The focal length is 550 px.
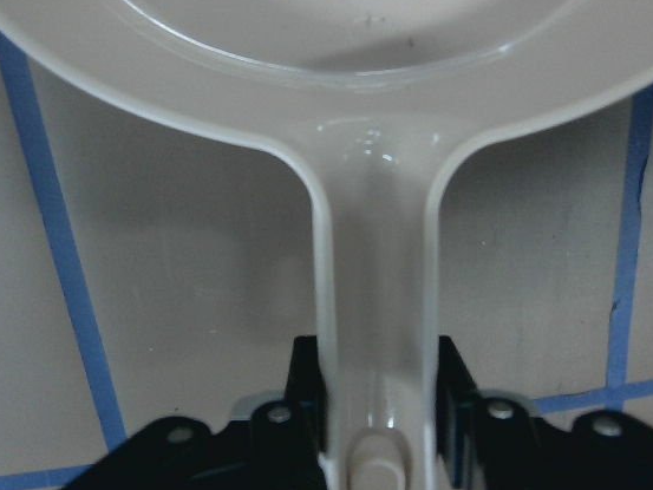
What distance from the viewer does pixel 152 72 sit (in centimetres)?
15.3

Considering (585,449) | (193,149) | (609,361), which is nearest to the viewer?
(585,449)

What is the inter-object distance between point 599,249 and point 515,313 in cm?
4.6

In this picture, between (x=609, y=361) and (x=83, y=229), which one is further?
(x=609, y=361)

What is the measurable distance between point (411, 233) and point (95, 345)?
16.0cm

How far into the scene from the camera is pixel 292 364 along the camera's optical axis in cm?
13.7

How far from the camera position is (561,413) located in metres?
0.274

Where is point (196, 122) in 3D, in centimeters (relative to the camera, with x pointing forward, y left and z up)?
(13.9, 3.3, 3.1)

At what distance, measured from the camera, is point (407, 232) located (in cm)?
14.2

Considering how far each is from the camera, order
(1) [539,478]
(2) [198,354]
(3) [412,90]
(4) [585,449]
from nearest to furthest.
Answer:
(1) [539,478]
(4) [585,449]
(3) [412,90]
(2) [198,354]

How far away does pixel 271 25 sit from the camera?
0.181 meters

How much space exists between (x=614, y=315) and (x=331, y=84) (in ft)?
0.579

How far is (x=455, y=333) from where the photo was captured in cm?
25.2

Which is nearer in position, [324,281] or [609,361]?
[324,281]

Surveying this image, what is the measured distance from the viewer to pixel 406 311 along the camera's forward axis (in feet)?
0.473

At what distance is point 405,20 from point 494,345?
0.151 m

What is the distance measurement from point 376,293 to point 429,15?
9.8cm

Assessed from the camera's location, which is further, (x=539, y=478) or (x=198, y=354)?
(x=198, y=354)

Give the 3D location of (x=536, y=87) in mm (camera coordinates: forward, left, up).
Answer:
(150, -58, 43)

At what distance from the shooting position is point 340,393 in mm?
146

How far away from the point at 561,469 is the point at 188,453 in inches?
2.51

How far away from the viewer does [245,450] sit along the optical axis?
0.345 ft

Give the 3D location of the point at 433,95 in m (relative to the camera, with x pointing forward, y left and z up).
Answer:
(0.165, -0.032, 0.045)
